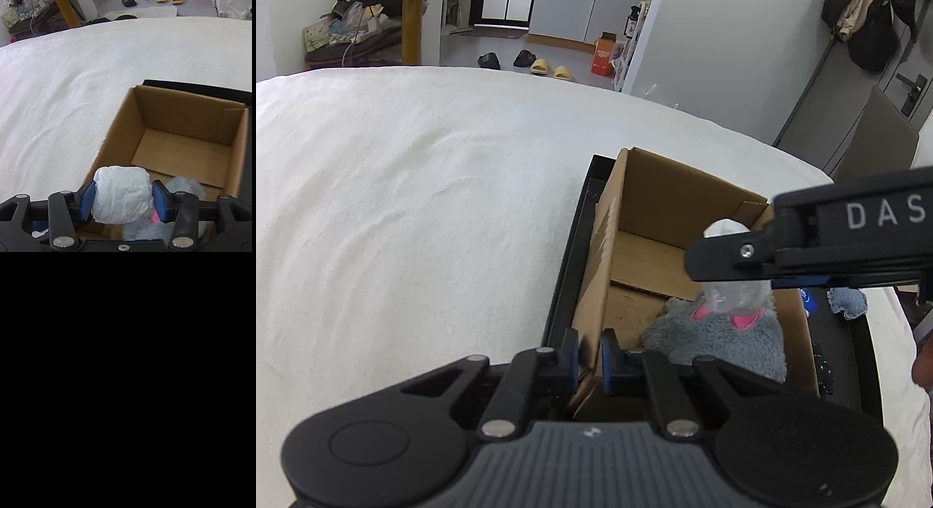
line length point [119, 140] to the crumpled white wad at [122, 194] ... 14.6 cm
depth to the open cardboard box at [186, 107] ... 26.2 cm
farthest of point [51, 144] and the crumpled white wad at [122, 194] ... point [51, 144]
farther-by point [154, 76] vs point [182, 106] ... 17.6 cm
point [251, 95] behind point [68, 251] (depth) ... 24.4 cm
